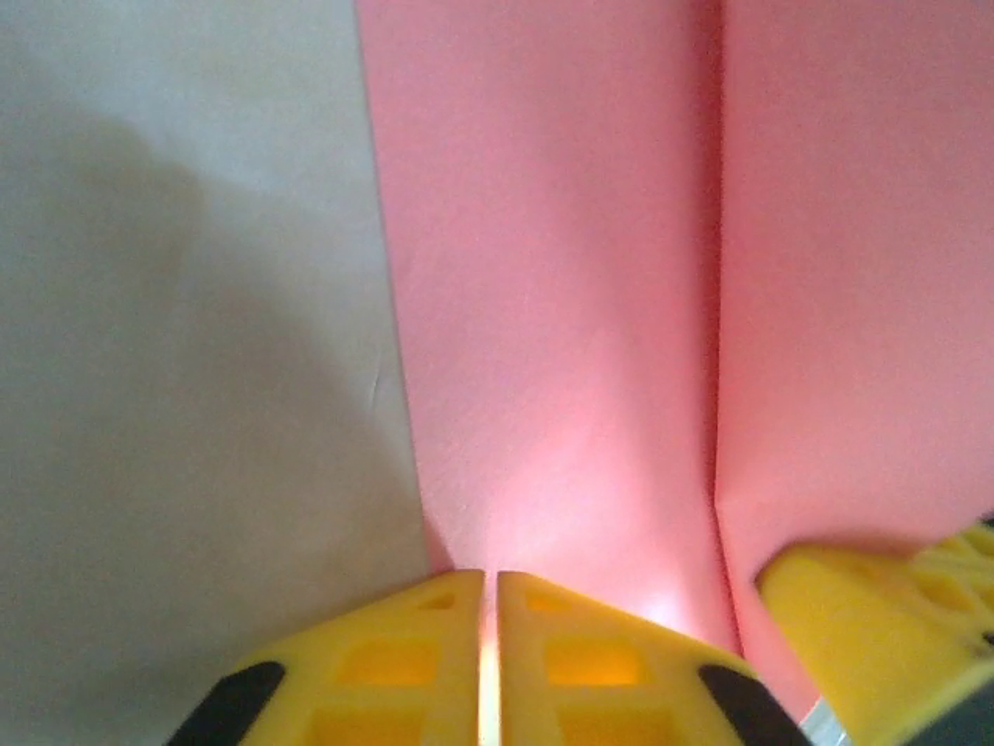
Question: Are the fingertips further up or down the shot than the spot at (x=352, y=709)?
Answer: up

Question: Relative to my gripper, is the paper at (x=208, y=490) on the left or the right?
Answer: left

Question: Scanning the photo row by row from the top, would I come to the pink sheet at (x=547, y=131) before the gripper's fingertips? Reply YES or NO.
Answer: YES

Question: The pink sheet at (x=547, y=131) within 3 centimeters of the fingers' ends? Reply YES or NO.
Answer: NO

